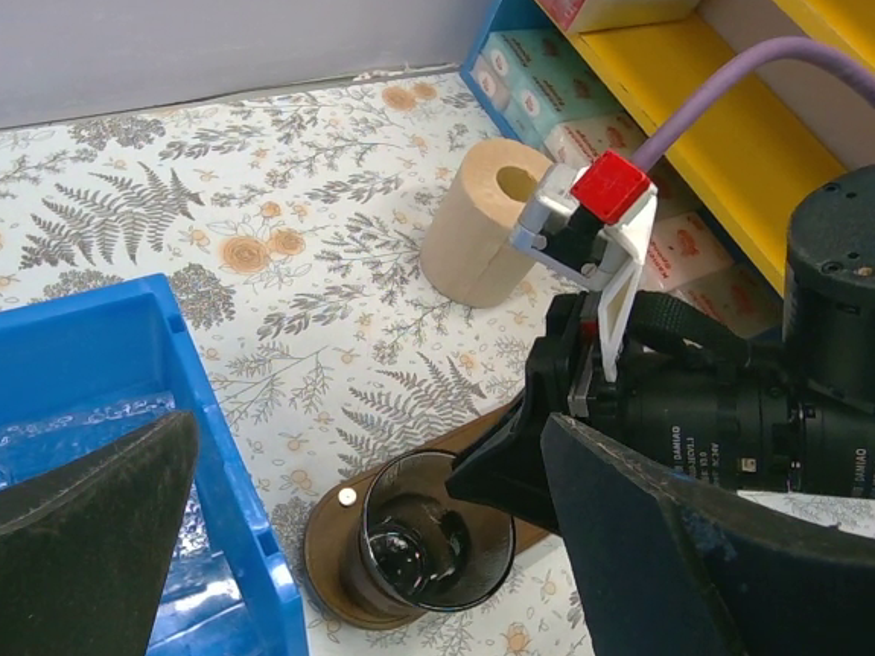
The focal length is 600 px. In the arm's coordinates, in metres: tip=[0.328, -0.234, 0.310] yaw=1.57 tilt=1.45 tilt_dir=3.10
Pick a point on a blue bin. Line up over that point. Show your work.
Blue bin: pixel (11, 393)
Going straight down, the gripper lands at: (266, 581)
Offset right in the image ~ -0.160 m
Offset up in the image ~ 0.110 m
Image right, in the arm's axes = (cos(yaw), sin(yaw)) = (cos(1.57), sin(1.57)) = (0.001, 1.000)
Image up, in the arm's axes = (-sin(yaw), cos(yaw)) = (-1.000, 0.001)
Move = offset right * image right + offset up * image up = -0.160 * (0.001, 1.000) + 0.110 * (-1.000, 0.001) = (-0.110, -0.160) m
Target = tip + move = (0.328, -0.234) + (-0.110, -0.160) = (0.218, -0.394) m
Length of the move = sqrt((-0.110)**2 + (-0.160)**2) = 0.194 m
Lined up before the move (within 0.02 m)? 0.194 >= 0.02, so no
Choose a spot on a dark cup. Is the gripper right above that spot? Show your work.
Dark cup: pixel (429, 550)
Going straight down, the gripper lands at: (266, 581)
Offset right in the image ~ 0.098 m
Offset up in the image ~ 0.028 m
Image right, in the arm's axes = (cos(yaw), sin(yaw)) = (cos(1.57), sin(1.57)) = (0.001, 1.000)
Image up, in the arm's axes = (-sin(yaw), cos(yaw)) = (-1.000, 0.001)
Move = offset right * image right + offset up * image up = 0.098 * (0.001, 1.000) + 0.028 * (-1.000, 0.001) = (-0.028, 0.098) m
Target = tip + move = (0.328, -0.234) + (-0.028, 0.098) = (0.300, -0.136) m
Length of the move = sqrt((-0.028)**2 + 0.098**2) = 0.102 m
Lined up (within 0.02 m)? 0.102 >= 0.02, so no
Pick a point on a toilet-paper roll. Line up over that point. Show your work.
Toilet-paper roll: pixel (470, 264)
Going straight down, the gripper lands at: (266, 581)
Offset right in the image ~ 0.150 m
Offset up in the image ~ 0.273 m
Image right, in the arm's axes = (cos(yaw), sin(yaw)) = (cos(1.57), sin(1.57)) = (0.001, 1.000)
Image up, in the arm's axes = (-sin(yaw), cos(yaw)) = (-1.000, 0.001)
Move = offset right * image right + offset up * image up = 0.150 * (0.001, 1.000) + 0.273 * (-1.000, 0.001) = (-0.273, 0.150) m
Target = tip + move = (0.328, -0.234) + (-0.273, 0.150) = (0.055, -0.084) m
Length of the move = sqrt((-0.273)**2 + 0.150**2) = 0.311 m
Lined up before the move (within 0.02 m)? 0.311 >= 0.02, so no
